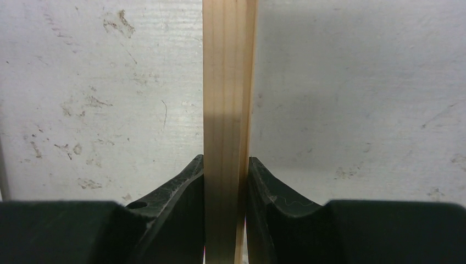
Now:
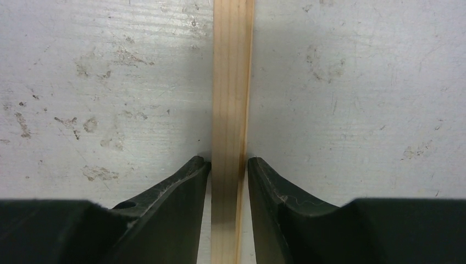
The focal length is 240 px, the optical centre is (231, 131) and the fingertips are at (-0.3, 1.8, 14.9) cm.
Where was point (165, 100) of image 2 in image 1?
[124, 131]
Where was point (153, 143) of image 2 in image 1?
[121, 162]
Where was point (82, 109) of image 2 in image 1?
[71, 138]
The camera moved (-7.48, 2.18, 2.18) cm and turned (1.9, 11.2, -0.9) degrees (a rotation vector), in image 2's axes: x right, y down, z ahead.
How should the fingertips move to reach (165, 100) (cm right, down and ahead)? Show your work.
Match in image 1: (124, 131)
Lens distortion: small
With the camera's turn undone = (124, 131) rotated by (-1.9, -11.2, 0.9) degrees = (61, 137)
Disparity in x = 61 − 165 = -104 px
Pixels from centre = 61 − 231 = -170 px
Depth = (focal length × move right − pixels from centre × move ahead) ÷ disparity = (240 × (-7.48) − (-170) × 2.18) ÷ (-104) = (-1795.2 − (-370.6)) ÷ (-104) = -1424.6 ÷ (-104) = 13.7 cm
Right of the camera = (x − centre x) × depth ÷ focal length = (165 − 231) × 13.7 ÷ 240 = -3.8 cm
Down from the camera = (y − centre y) × depth ÷ focal length = (100 − 131) × 13.7 ÷ 240 = -1.8 cm
From the fingertips = (right, down, depth) − fingertips = (-3.8, -1.8, 13.7) − (-0.3, 1.8, 14.9) = (-3.5, -3.6, -1.2) cm
Would closing now pinch that exact spot? no
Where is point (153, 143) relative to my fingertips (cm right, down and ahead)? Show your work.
Match in image 1: (121, 162)
Lens distortion: small
With the camera's turn undone = (121, 162) rotated by (-1.9, -11.2, 0.9) degrees = (56, 172)
Disparity in x = 56 − 153 = -97 px
Pixels from centre = 56 − 231 = -175 px
Depth = (focal length × move right − pixels from centre × move ahead) ÷ disparity = (240 × (-7.48) − (-175) × 2.18) ÷ (-97) = (-1795.2 − (-381.5)) ÷ (-97) = -1413.7 ÷ (-97) = 14.6 cm
Right of the camera = (x − centre x) × depth ÷ focal length = (153 − 231) × 14.6 ÷ 240 = -4.7 cm
Down from the camera = (y − centre y) × depth ÷ focal length = (143 − 131) × 14.6 ÷ 240 = 0.7 cm
From the fingertips = (right, down, depth) − fingertips = (-4.7, 0.7, 14.6) − (-0.3, 1.8, 14.9) = (-4.4, -1.1, -0.3) cm
Would closing now pinch that exact spot? maybe
